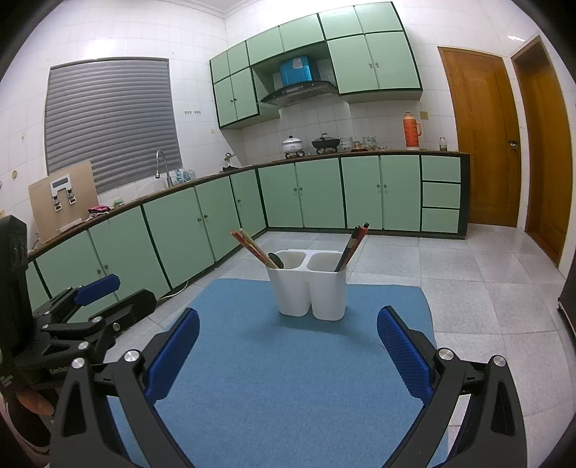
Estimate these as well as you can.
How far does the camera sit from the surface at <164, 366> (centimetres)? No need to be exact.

7 centimetres

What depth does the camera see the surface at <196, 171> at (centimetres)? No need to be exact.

222 centimetres

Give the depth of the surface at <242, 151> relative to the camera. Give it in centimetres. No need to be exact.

285 centimetres

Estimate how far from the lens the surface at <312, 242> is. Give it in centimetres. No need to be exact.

207 centimetres

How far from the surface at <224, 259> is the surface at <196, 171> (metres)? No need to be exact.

1.06 metres

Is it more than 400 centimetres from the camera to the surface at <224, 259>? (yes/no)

no

